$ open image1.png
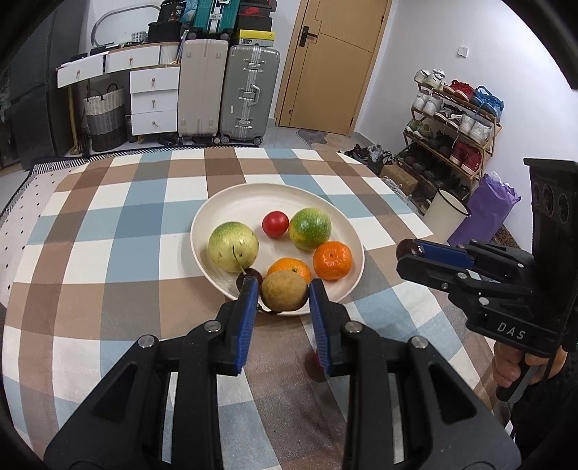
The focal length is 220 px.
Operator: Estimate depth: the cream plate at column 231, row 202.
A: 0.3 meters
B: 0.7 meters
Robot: A
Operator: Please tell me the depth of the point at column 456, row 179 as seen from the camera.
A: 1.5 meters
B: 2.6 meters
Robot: A
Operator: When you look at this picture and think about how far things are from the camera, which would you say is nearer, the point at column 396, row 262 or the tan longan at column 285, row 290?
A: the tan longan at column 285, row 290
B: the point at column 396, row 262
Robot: A
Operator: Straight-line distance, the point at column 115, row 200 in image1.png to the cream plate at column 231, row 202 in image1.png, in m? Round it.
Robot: 0.2 meters
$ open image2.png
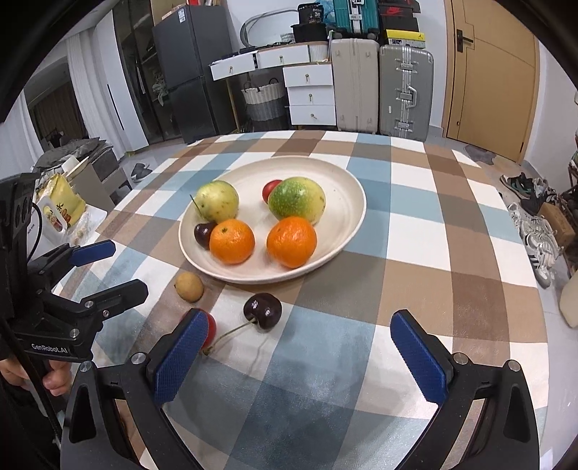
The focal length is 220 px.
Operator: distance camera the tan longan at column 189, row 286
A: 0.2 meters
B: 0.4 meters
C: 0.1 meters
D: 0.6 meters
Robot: A
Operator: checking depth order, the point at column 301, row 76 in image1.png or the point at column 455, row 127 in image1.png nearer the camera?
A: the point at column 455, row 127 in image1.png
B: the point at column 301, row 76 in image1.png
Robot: A
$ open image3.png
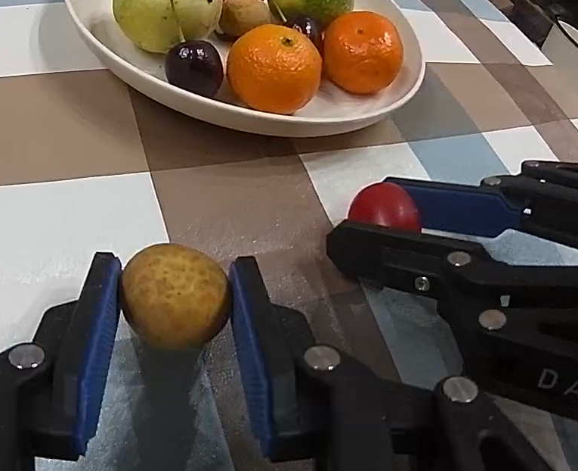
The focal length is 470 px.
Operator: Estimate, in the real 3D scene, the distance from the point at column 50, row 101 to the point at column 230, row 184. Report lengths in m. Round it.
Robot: 0.1 meters
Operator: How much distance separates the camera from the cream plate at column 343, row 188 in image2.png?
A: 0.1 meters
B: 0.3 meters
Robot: B
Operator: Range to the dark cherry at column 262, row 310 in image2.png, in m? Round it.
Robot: 0.2 meters
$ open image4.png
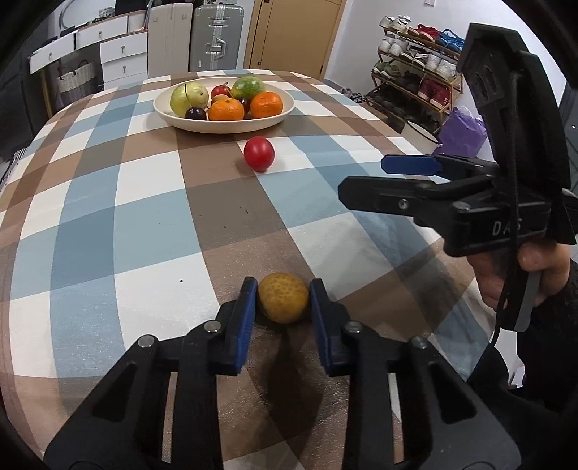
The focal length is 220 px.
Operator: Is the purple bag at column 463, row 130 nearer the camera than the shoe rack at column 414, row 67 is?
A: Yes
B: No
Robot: A
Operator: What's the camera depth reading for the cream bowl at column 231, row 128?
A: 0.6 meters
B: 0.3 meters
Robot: B
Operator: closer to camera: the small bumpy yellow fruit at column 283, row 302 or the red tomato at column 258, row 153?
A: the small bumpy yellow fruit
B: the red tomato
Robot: A
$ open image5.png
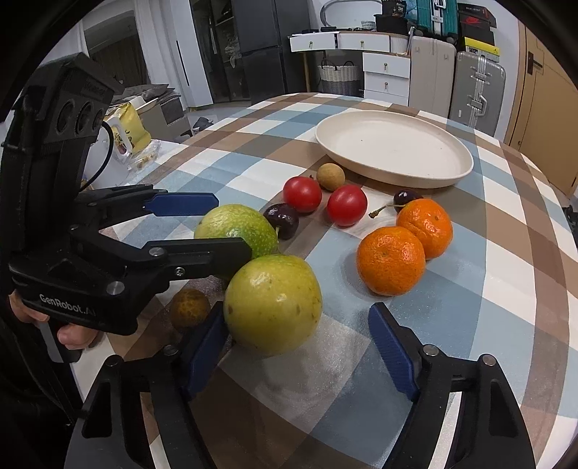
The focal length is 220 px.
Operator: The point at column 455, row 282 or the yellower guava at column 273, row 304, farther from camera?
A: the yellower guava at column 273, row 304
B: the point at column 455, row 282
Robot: B
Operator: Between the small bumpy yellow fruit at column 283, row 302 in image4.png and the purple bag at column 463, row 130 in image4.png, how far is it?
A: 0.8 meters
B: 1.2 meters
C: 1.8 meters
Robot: C
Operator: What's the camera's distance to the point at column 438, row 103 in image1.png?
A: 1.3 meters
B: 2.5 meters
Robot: A
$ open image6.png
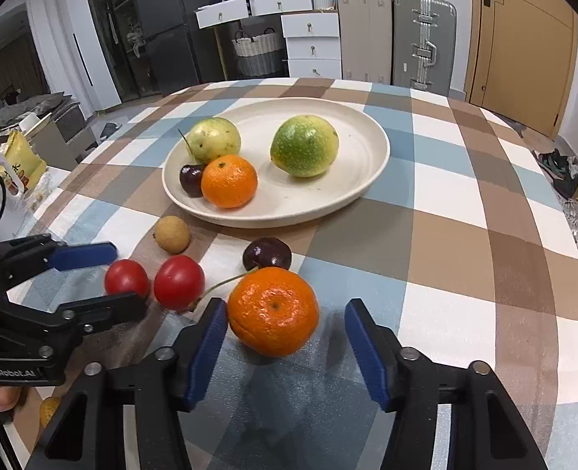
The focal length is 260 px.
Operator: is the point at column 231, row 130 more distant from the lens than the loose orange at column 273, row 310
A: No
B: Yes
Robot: B
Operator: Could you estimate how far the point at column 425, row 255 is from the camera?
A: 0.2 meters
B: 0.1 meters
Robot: A
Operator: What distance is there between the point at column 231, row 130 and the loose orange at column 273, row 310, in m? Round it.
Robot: 0.2 meters
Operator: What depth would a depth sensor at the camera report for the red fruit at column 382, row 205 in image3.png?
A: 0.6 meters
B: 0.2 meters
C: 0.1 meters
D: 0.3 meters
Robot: B
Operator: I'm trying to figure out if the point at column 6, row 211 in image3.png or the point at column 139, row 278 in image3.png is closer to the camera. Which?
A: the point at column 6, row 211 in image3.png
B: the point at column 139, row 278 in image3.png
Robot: B
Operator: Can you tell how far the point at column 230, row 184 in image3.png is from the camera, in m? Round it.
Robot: 0.2 meters
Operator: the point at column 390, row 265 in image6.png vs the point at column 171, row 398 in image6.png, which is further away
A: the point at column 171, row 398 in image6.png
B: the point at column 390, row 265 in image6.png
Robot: B
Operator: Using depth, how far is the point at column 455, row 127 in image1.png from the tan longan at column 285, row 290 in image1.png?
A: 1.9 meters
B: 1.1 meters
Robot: A
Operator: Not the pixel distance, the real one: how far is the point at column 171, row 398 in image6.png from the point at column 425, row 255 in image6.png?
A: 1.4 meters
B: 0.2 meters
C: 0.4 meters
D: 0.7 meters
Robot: B
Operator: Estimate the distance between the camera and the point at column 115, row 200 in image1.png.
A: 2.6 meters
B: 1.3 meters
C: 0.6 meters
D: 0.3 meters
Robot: D
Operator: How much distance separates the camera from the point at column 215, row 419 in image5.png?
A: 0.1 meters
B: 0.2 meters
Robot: A
